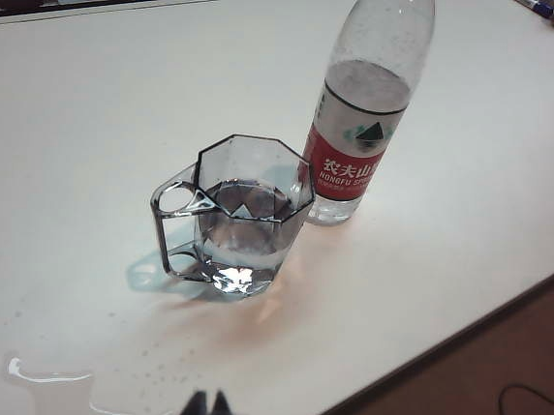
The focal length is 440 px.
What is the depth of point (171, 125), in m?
0.458
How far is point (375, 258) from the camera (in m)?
0.387
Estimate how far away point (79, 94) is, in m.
0.466
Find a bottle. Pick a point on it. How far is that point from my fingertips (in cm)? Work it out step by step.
Where the fingertips would meet: at (209, 409), depth: about 9.5 cm
Bottle: at (378, 55), depth: about 27.1 cm
Forward = object depth - fingertip depth = 27.1 - 9.5 = 17.6 cm
Right of the fingertips: about 8.7 cm
Down from the fingertips: about -14.7 cm
Distance = sqrt(forward^2 + right^2 + down^2) = sqrt(17.6^2 + 8.7^2 + (-14.7)^2) = 24.5 cm
